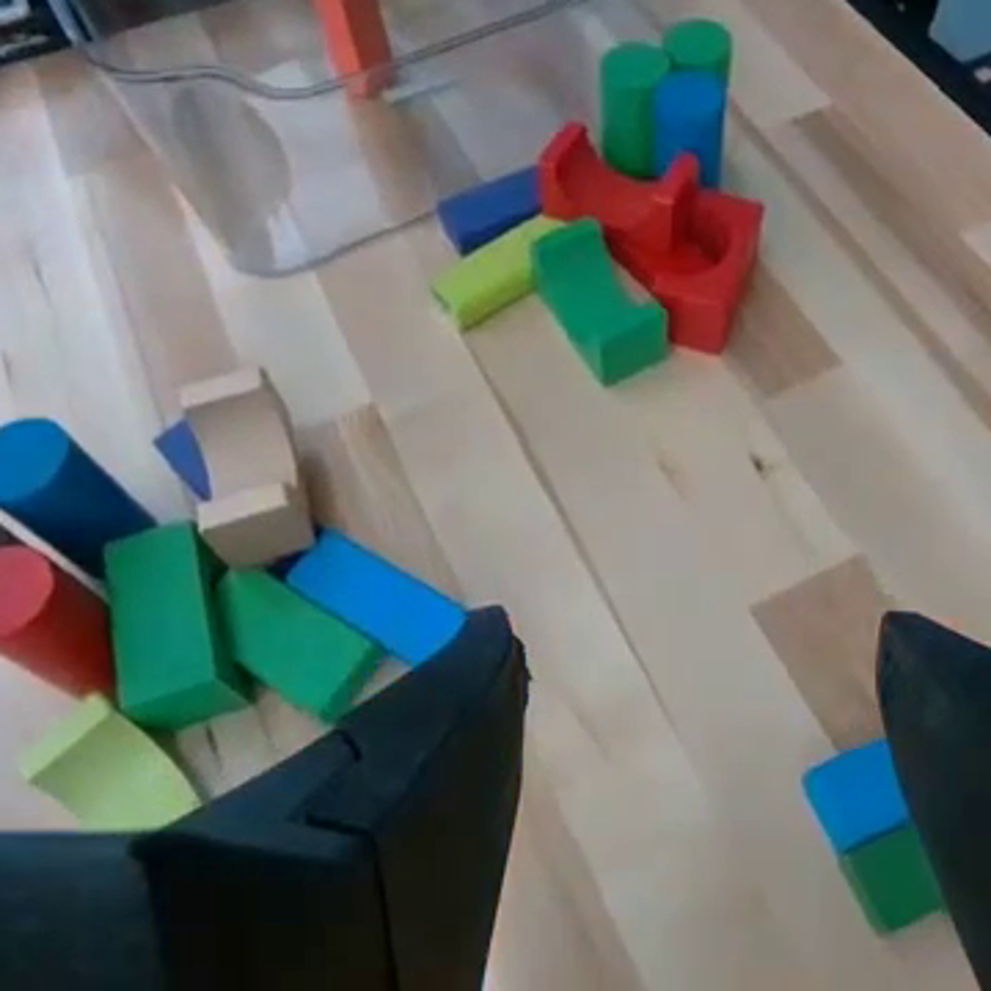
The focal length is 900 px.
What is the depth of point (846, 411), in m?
0.356
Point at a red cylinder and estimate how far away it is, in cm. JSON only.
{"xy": [20, 606], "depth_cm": 25.4}
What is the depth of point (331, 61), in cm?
46.3
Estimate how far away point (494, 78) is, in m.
0.457
